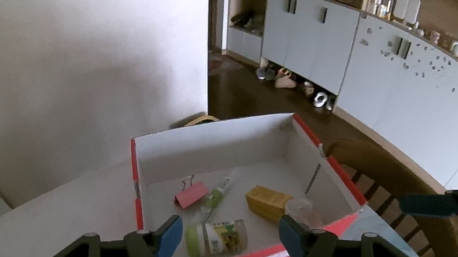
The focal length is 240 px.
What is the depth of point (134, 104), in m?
1.03
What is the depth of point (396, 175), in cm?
43.5
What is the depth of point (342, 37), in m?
1.54
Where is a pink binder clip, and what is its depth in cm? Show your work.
Pixel: (197, 191)
Opposite edges: (174, 201), (202, 182)
Span in pixels = √((202 − 174)² + (201 − 182)²) = 34 px
Physical span ≈ 5.2 cm
Distance from the camera = focal length × physical span ÷ span in pixels = 240 × 5.2 ÷ 34 = 36.7 cm
